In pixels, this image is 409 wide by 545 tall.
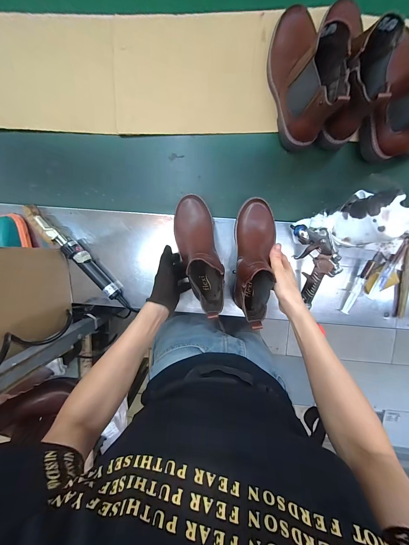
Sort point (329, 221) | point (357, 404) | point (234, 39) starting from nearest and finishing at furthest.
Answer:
point (357, 404) → point (329, 221) → point (234, 39)

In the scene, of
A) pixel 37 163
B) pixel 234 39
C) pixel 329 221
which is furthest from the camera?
pixel 37 163

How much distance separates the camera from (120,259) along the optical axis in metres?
0.56

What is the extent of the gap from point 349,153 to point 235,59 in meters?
0.34

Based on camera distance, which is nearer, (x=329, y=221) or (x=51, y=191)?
(x=329, y=221)

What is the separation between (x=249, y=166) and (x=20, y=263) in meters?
0.60

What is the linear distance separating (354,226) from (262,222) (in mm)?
165

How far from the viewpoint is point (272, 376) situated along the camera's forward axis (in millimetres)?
402

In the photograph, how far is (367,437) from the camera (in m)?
0.29

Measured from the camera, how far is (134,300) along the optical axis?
1.859 feet

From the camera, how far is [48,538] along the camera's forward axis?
13.7cm

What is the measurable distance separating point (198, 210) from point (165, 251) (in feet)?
0.39

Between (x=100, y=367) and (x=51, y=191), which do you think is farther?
(x=51, y=191)

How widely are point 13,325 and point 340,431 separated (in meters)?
0.57

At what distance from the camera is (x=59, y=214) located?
55.0 centimetres

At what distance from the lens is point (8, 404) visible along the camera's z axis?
550 mm

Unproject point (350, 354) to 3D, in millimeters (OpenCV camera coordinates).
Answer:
(1074, 602, 1678)

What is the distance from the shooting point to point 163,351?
450 millimetres

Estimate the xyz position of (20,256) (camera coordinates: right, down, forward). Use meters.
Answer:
(-0.360, -0.031, 0.447)

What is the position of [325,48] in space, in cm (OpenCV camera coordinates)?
(20.2, -37.5, 38.2)

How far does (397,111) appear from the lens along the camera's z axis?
429mm

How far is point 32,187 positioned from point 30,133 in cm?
12.2

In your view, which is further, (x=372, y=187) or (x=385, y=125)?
(x=372, y=187)
